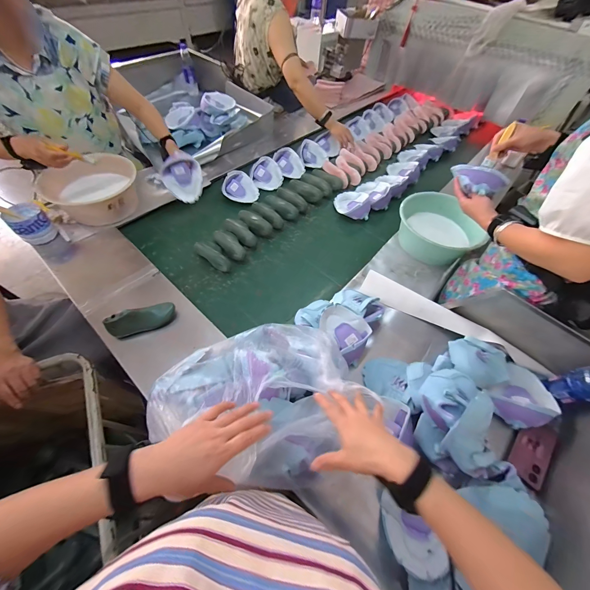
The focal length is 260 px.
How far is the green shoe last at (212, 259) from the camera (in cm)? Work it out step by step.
Opposite edges: (195, 242), (230, 270)
True size: about 15.6 cm
Apparent size = sqrt((230 - 195)^2 + (270 - 242)^2) = 45 px
Depth = focal length * true size / apparent size = 260 * 15.6 / 45 = 90.1 cm
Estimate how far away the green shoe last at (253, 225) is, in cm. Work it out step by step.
Opposite edges: (239, 211), (272, 236)
True size: about 16.1 cm
Apparent size = sqrt((272 - 239)^2 + (236 - 211)^2) = 41 px
Depth = focal length * true size / apparent size = 260 * 16.1 / 41 = 102.1 cm
